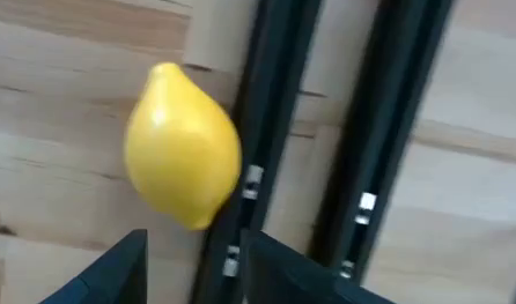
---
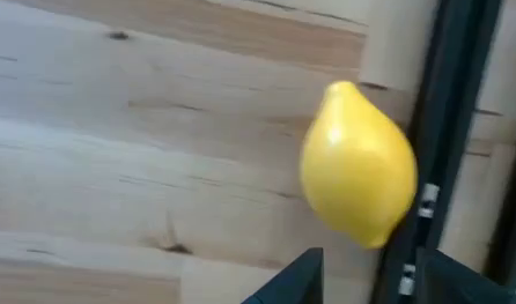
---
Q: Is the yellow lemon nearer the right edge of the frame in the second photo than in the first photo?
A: yes
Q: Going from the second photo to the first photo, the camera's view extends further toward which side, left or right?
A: right
